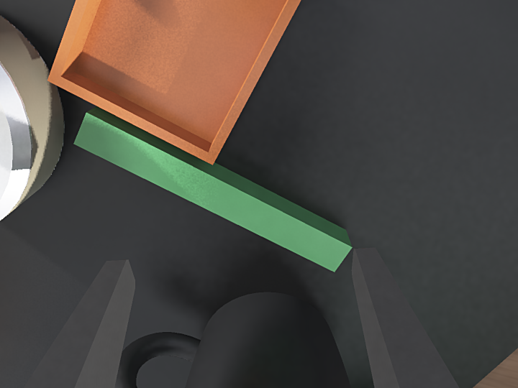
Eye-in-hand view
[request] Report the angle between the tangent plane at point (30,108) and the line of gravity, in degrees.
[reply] 0 degrees
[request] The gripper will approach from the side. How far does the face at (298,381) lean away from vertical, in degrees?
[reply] 1 degree
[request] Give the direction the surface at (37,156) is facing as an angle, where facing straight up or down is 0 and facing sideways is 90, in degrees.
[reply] 90 degrees
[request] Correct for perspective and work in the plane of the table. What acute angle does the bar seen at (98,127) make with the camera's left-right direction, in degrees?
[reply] 29 degrees
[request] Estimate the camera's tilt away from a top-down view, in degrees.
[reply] 23 degrees
